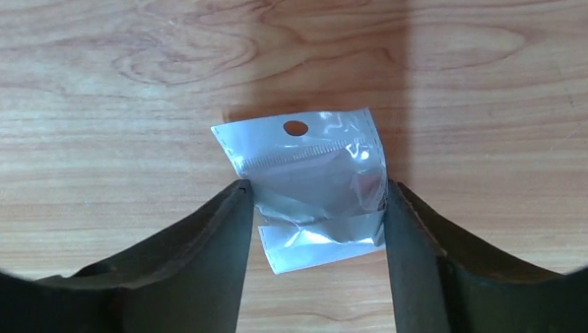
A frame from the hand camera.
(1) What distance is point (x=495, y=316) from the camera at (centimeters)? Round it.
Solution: ~5 centimeters
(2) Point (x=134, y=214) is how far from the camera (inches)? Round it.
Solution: ~6 inches
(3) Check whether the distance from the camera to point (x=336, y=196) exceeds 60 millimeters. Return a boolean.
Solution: true
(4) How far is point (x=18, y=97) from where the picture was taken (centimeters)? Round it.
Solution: ~14 centimeters
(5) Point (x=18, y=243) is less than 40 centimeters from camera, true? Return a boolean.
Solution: true
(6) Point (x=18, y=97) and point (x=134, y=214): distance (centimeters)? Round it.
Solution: ~5 centimeters
